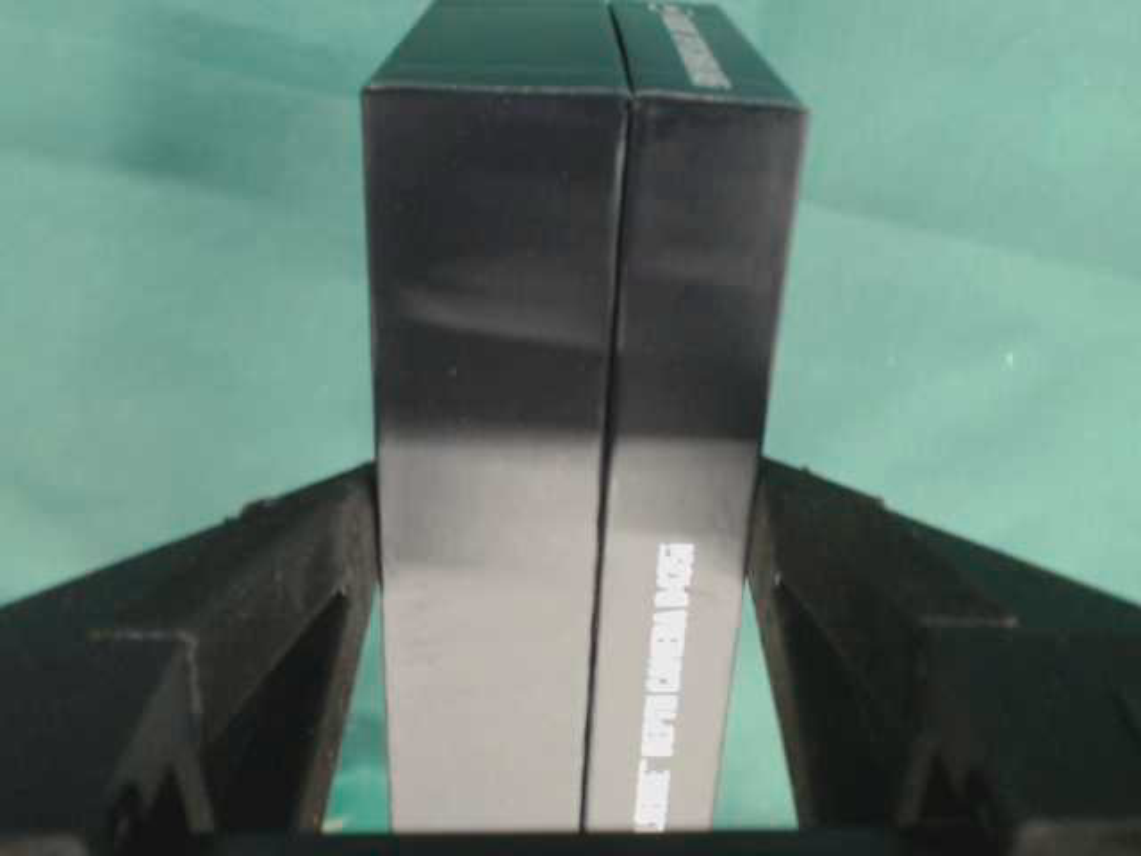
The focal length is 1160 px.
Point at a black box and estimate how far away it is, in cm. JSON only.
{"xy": [496, 111], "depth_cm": 11.1}
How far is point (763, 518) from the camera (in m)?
0.14
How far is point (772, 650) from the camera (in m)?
0.14
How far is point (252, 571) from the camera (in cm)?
10.6
